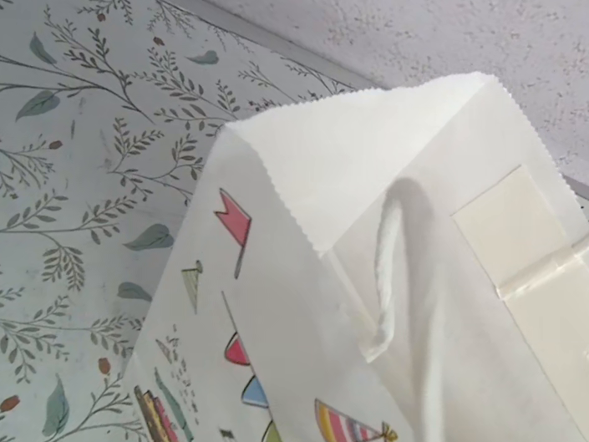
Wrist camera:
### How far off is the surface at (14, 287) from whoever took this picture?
Depth: 0.388 m.

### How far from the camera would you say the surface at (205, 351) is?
The depth is 0.220 m.

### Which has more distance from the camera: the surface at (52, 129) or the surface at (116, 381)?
The surface at (52, 129) is deeper.

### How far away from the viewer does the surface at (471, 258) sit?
The surface at (471, 258) sits about 0.228 m away.

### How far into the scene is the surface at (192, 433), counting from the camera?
Approximately 0.266 m.

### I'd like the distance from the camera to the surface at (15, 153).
0.424 m.

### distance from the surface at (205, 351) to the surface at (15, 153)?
Somewhere around 0.268 m.

